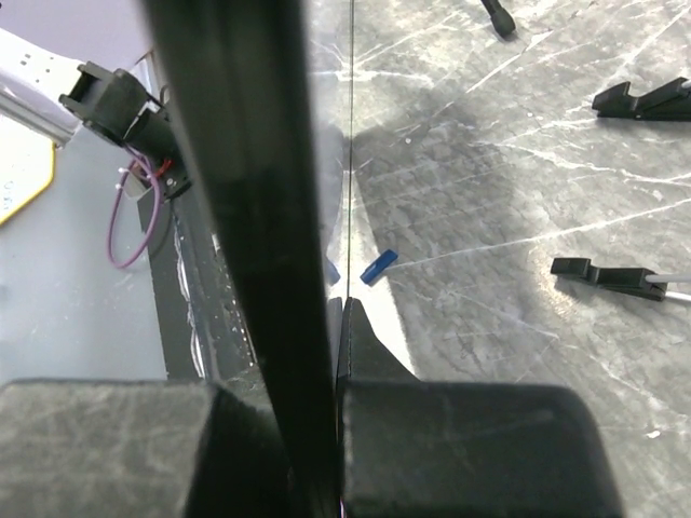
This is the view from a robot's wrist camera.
Measure the straight-line distance from pixel x=176, y=169 to pixel x=449, y=138. Measure in inches. Answer in a sentence.
Answer: Pixel x=176, y=169 and pixel x=449, y=138 are 15.8 inches apart.
Measure the straight-line distance from pixel x=369, y=239 to pixel x=448, y=70. Measure in inches. Answer in a sentence.
Answer: Pixel x=369, y=239 and pixel x=448, y=70 are 8.1 inches apart.
Measure the straight-line distance from pixel x=656, y=245 to pixel x=418, y=268. Measure in inches. Answer in a sentence.
Answer: Pixel x=656, y=245 and pixel x=418, y=268 are 7.3 inches apart.
From this vantage point, how far off is pixel x=448, y=70? Measure in inches. Answer in a sentence.
Answer: The distance from the camera to pixel x=448, y=70 is 18.1 inches.
depth from camera for pixel x=176, y=169
Measure in inches. Answer in a sentence.
Answer: Seen from the camera, pixel x=176, y=169 lies at a depth of 24.3 inches.
